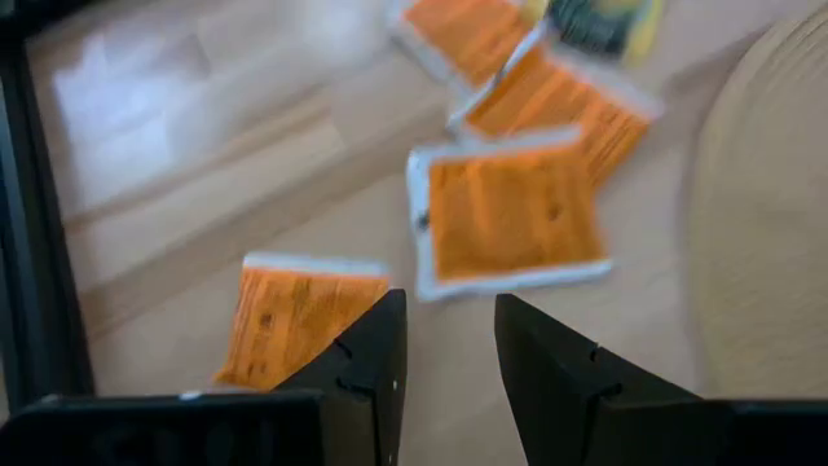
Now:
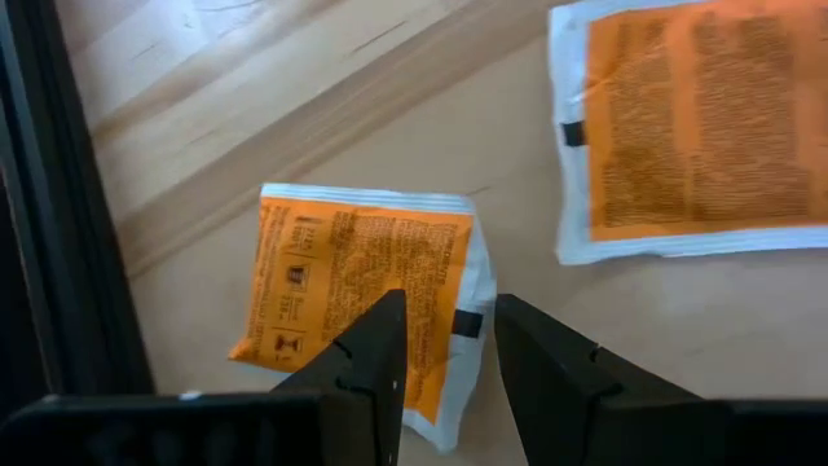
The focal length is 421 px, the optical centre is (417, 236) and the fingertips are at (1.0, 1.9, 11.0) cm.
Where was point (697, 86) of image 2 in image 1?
[485, 196]
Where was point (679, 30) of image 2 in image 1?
[473, 170]
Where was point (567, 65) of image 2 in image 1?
[417, 185]
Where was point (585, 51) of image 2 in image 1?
[426, 178]
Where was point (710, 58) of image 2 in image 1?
[489, 184]
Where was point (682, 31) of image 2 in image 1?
[474, 171]
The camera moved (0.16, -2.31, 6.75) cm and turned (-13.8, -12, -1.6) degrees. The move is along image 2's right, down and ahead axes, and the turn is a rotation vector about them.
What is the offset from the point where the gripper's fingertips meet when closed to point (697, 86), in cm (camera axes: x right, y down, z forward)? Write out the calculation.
In image 1: (485, 196)
Lens distortion: small
Without the rotation = (485, 196) rotated by (13.8, 12, 1.6) degrees = (590, 86)
Disparity in x = 590 - 697 = -107 px
Pixels from centre = 590 - 417 = 173 px
Depth = (focal length * move right - pixels from centre * move ahead) / disparity = (421 * 0.16 - 173 * 6.75) / (-107) = (67.36 - 1167.75) / (-107) = -1100.39 / (-107) = 10.3 cm
Right of the camera: about 7.0 cm
Down from the camera: about -3.7 cm
Offset = (right, down, depth) - fingertips = (7.0, -3.7, 10.3) - (1.0, 1.9, 11.0) = (6.0, -5.6, -0.7) cm
Between the fingers? no
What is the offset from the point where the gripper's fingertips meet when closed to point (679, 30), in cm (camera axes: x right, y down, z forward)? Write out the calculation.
In image 1: (473, 170)
Lens distortion: small
Without the rotation = (473, 170) rotated by (13.8, 12, 1.6) degrees = (579, 56)
Disparity in x = 579 - 679 = -100 px
Pixels from centre = 579 - 417 = 162 px
Depth = (focal length * move right - pixels from centre * move ahead) / disparity = (421 * 0.16 - 162 * 6.75) / (-100) = (67.36 - 1093.5) / (-100) = -1026.14 / (-100) = 10.3 cm
Right of the camera: about 6.6 cm
Down from the camera: about -5.2 cm
Offset = (right, down, depth) - fingertips = (6.6, -5.2, 10.3) - (1.0, 1.9, 11.0) = (5.6, -7.1, -0.7) cm
Between the fingers? no
